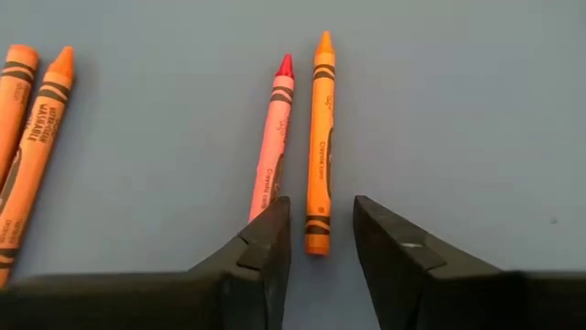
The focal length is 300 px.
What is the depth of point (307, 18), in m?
0.128
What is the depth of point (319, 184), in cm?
10.4
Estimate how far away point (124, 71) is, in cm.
11.7
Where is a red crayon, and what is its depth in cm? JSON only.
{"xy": [273, 137], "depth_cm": 10.6}
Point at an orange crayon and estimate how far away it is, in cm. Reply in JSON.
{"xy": [320, 137], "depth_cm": 10.8}
